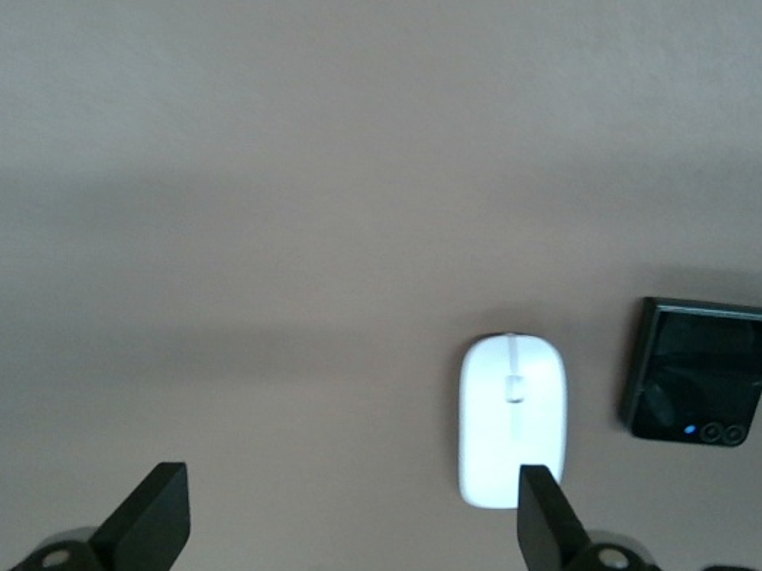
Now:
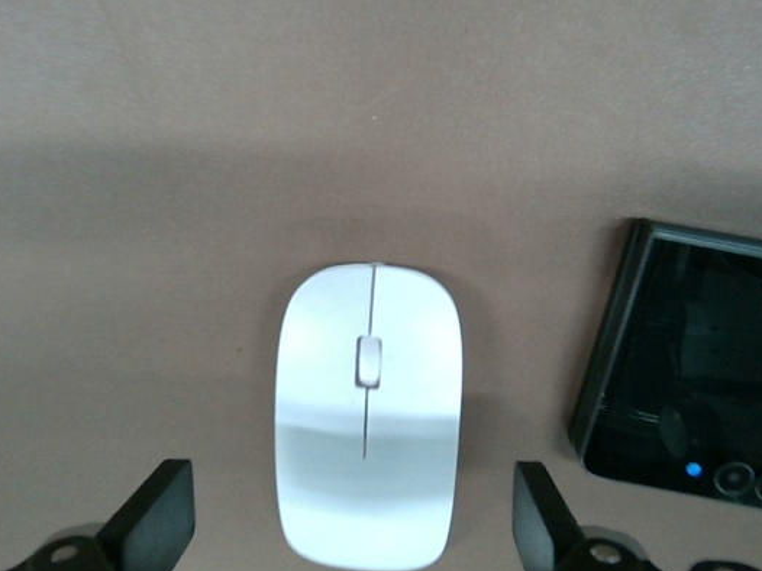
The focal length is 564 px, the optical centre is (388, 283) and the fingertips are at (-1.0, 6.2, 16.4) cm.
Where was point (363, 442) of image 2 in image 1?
[511, 432]
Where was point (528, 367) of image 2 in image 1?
[593, 381]
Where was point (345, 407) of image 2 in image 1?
[501, 414]
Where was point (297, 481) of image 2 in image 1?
[474, 458]
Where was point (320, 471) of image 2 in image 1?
[487, 450]
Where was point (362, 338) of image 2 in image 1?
[509, 376]
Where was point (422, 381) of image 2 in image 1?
[543, 396]
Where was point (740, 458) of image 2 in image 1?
[714, 420]
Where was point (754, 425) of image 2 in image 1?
[720, 401]
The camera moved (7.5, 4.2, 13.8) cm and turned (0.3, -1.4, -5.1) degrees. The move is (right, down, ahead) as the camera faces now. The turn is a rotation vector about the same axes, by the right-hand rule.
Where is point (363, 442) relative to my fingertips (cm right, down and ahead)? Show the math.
Match in image 1: (511, 432)
Lens distortion: small
Corrected for the turn = (511, 432) rotated by (-0.3, 1.4, 5.1) degrees = (512, 447)
Disparity in x = 512 - 363 = 149 px
Pixels from centre = 512 - 388 = 124 px
Depth = (focal length × move right - pixels from centre × move ahead) / disparity = (564 × 7.5 - 124 × 13.8) / 149 = (4230 - 1711.2) / 149 = 2518.8 / 149 = 16.9 cm
Right of the camera = (x - centre x) × depth / focal length = (363 - 388) × 16.9 / 564 = -0.7 cm
Down from the camera = (y - centre y) × depth / focal length = (442 - 283) × 16.9 / 564 = 4.8 cm
From the fingertips = (right, down, depth) - fingertips = (-0.7, 4.8, 16.9) - (-1.0, 6.2, 16.4) = (0.3, -1.4, 0.5) cm
If I closed now, would that point be between the fingertips? maybe
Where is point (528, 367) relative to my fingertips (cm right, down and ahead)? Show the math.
Match in image 1: (593, 381)
Lens distortion: small
Corrected for the turn = (593, 381) rotated by (-0.3, 1.4, 5.1) degrees = (599, 404)
Disparity in x = 599 - 528 = 71 px
Pixels from centre = 599 - 388 = 211 px
Depth = (focal length × move right - pixels from centre × move ahead) / disparity = (564 × 7.5 - 211 × 13.8) / 71 = (4230 - 2911.8) / 71 = 1318.2 / 71 = 18.6 cm
Right of the camera = (x - centre x) × depth / focal length = (528 - 388) × 18.6 / 564 = 4.6 cm
Down from the camera = (y - centre y) × depth / focal length = (367 - 283) × 18.6 / 564 = 2.8 cm
From the fingertips = (right, down, depth) - fingertips = (4.6, 2.8, 18.6) - (-1.0, 6.2, 16.4) = (5.6, -3.4, 2.2) cm
If I closed now, would that point be between the fingertips? no
